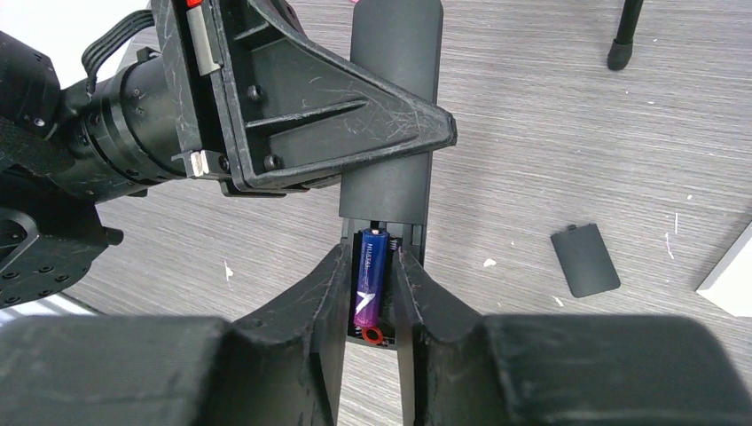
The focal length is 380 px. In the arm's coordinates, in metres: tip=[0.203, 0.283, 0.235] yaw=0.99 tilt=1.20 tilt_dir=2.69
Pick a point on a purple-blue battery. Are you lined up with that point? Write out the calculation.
Purple-blue battery: pixel (374, 243)
Going straight down, the gripper lands at: (371, 258)
Gap right in the picture ≈ 0.002 m
Gap up in the picture ≈ 0.006 m
Picture right, in the arm's axes = (cos(yaw), sin(yaw)) = (cos(0.99), sin(0.99)) = (0.549, 0.836)
Picture up, in the arm's axes = (-sin(yaw), cos(yaw)) = (-0.836, 0.549)
Move = gap right × picture right + gap up × picture up = 0.002 × (0.549, 0.836) + 0.006 × (-0.836, 0.549) = (-0.004, 0.005) m
Target = tip + move = (0.203, 0.283) + (-0.004, 0.005) = (0.199, 0.288) m
Distance to move = √((-0.004)² + 0.005²) = 0.006 m
Lined up (within 0.02 m)? 0.006 < 0.02, so yes
